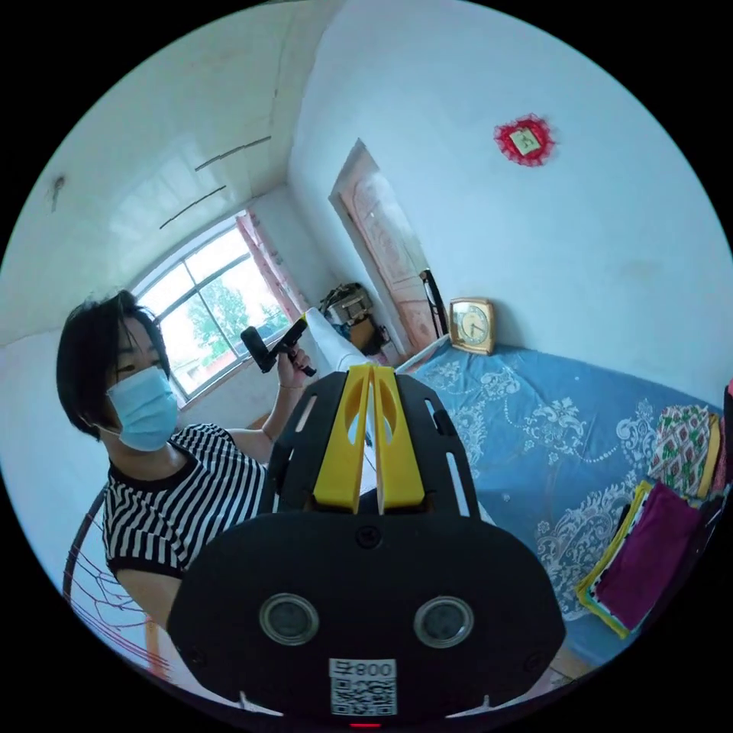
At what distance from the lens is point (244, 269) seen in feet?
9.759

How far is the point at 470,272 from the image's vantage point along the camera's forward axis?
3.883 feet

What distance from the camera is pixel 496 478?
64.1cm

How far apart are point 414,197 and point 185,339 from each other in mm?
3896

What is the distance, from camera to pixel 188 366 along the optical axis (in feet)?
9.603

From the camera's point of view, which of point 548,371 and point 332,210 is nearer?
point 548,371

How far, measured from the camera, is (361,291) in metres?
2.629

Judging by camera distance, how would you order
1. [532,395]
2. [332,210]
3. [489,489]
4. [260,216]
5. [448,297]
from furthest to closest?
[260,216]
[332,210]
[448,297]
[532,395]
[489,489]

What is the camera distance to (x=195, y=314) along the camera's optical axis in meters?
2.827

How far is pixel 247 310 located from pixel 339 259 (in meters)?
1.735

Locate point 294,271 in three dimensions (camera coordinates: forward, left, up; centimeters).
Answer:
(304.5, 118.4, 160.4)

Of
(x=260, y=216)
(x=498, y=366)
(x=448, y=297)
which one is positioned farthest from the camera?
(x=260, y=216)

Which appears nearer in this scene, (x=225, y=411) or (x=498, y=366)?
(x=498, y=366)

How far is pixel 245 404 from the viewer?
10.576ft

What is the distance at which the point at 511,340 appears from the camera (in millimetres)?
1200

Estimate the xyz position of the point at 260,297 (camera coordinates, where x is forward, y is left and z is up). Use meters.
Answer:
(3.135, 1.787, 1.243)

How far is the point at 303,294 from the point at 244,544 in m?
3.531

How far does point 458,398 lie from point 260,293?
132.77 inches

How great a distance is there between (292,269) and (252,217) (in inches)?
44.55

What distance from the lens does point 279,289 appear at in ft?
9.782

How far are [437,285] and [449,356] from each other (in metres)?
0.557

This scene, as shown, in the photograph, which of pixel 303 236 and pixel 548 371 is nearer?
pixel 548 371

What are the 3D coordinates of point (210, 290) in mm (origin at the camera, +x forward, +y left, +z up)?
(2846, 2662, 1379)
